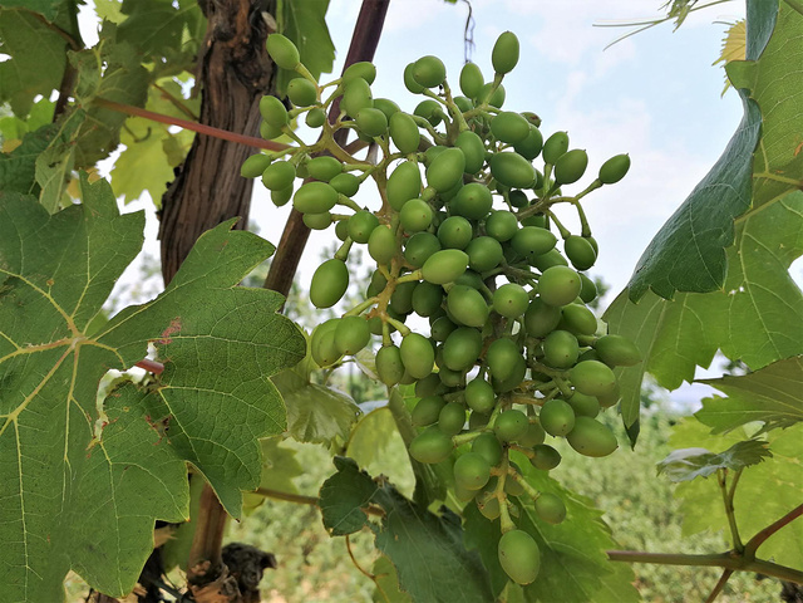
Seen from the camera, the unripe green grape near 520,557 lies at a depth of 247 millimeters.
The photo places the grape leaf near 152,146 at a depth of 554 millimeters.
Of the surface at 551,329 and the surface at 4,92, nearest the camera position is the surface at 551,329.
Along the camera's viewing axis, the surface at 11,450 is 295 millimeters out.
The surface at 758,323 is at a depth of 353 millimeters.
